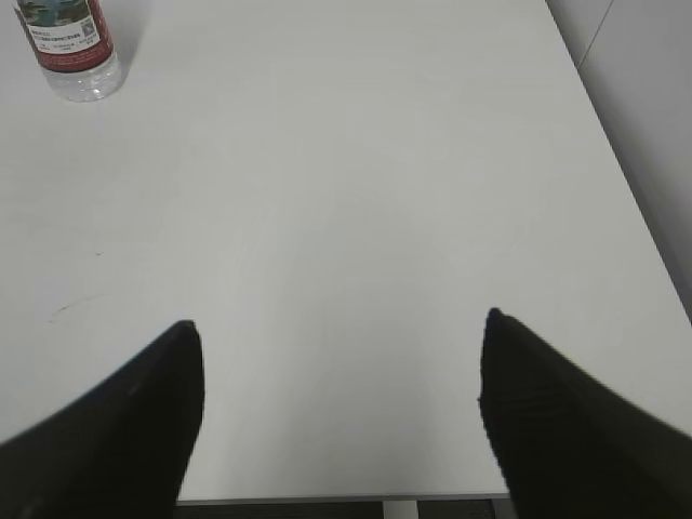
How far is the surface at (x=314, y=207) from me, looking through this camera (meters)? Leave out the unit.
0.397

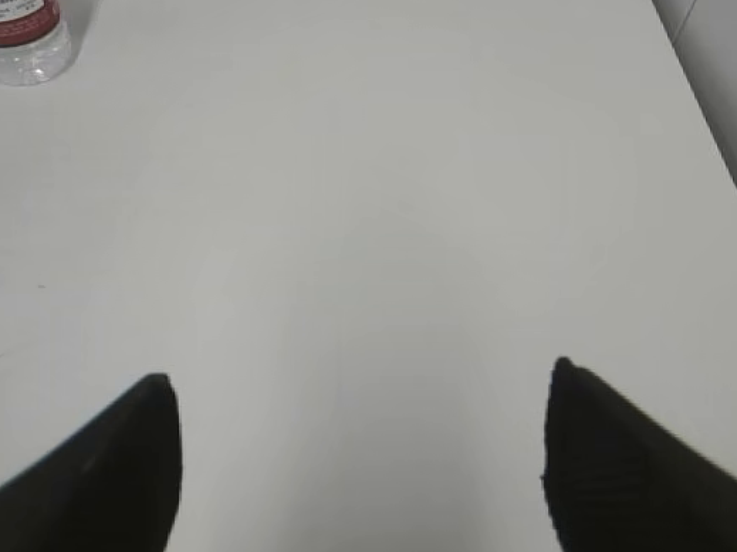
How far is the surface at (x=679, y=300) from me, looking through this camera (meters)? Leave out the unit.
0.385

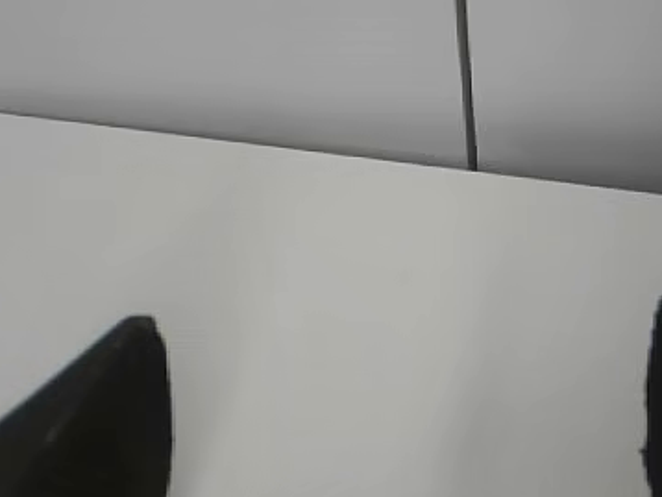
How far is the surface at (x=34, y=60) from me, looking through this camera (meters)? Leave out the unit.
0.429

